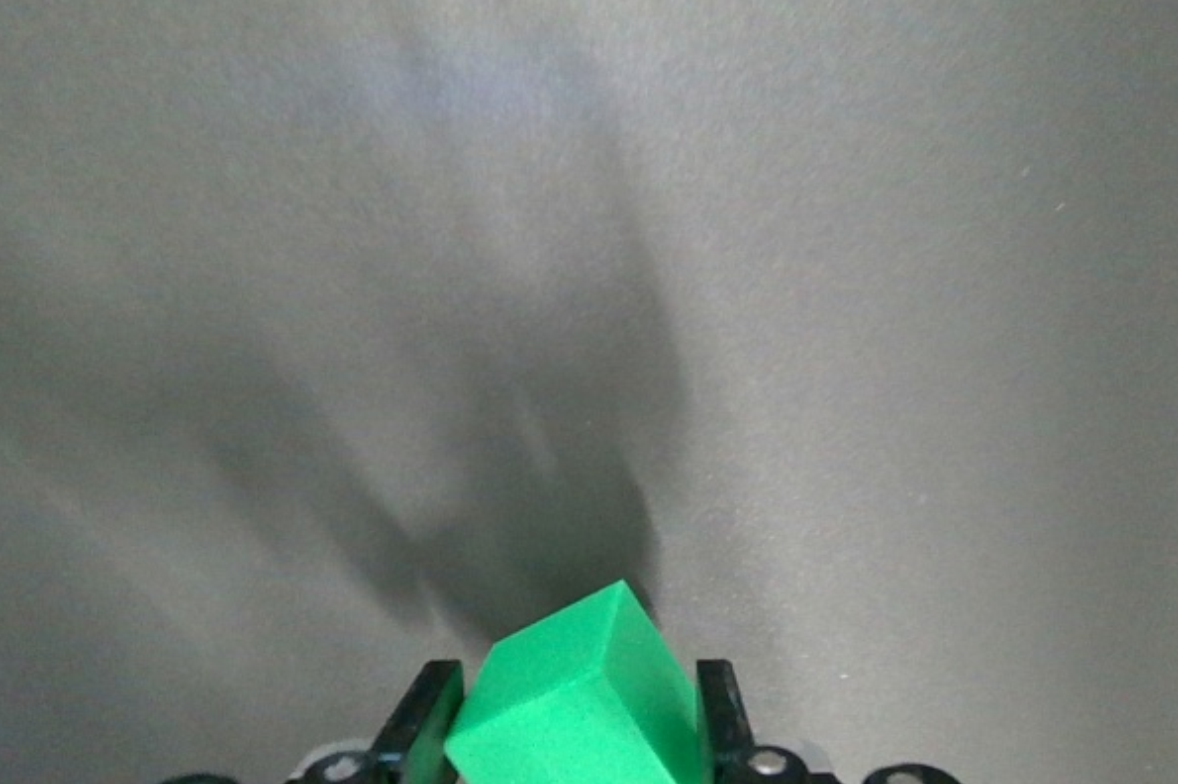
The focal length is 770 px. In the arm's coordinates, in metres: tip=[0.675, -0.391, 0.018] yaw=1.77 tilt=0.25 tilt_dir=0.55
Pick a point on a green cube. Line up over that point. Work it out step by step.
Green cube: at (577, 731)
Where the gripper would land: (579, 734)
Error right in the image: about 0.000 m
Error up in the image: about 0.020 m
Image right, in the arm's axes = (cos(yaw), sin(yaw)) = (cos(1.77), sin(1.77)) = (-0.198, 0.980)
Image up, in the arm's axes = (-sin(yaw), cos(yaw)) = (-0.980, -0.198)
Move = error right * image right + error up * image up = 0.000 * (-0.198, 0.980) + 0.020 * (-0.980, -0.198) = (-0.020, -0.004) m
New position = tip + move = (0.675, -0.391) + (-0.020, -0.004) = (0.655, -0.395) m
Length of the move = sqrt((-0.020)^2 + (-0.004)^2) = 0.02040 m
Already lined up (within 0.02 m)? 0.02040 >= 0.02, so no
